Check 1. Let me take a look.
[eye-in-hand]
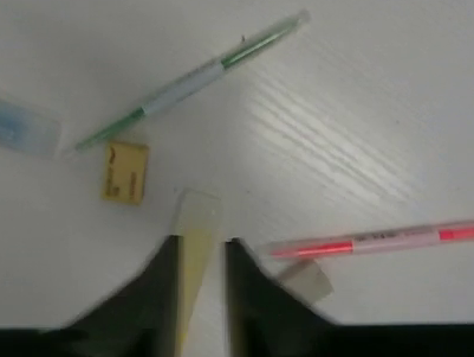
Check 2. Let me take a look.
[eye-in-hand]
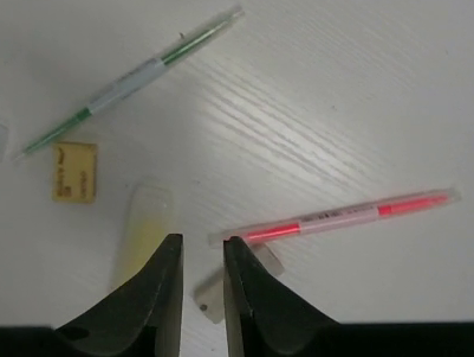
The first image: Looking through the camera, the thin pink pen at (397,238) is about 0.267 m away.
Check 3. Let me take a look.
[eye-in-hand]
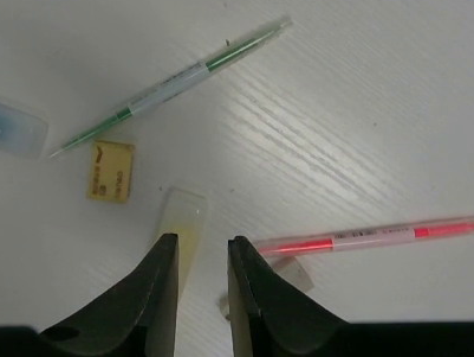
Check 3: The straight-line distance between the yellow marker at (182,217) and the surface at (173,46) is 0.096 m.
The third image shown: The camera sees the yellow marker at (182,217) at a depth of 0.269 m.
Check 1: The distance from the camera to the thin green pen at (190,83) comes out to 0.251 m.
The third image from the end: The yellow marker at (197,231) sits 0.265 m from the camera.
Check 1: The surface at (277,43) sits 0.250 m from the camera.
